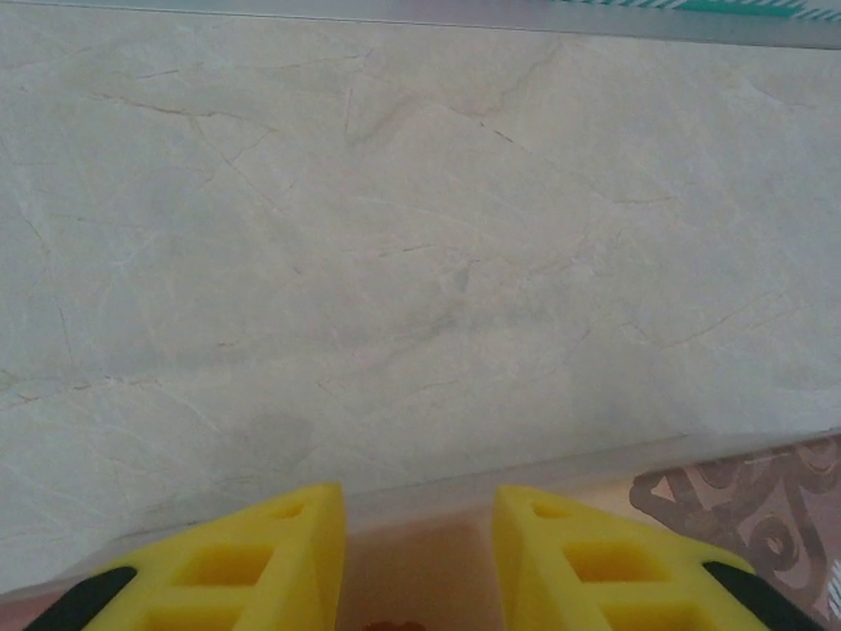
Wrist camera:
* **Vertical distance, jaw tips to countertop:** 8.9 cm
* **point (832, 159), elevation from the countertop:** 0.0 cm
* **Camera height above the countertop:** 18.4 cm
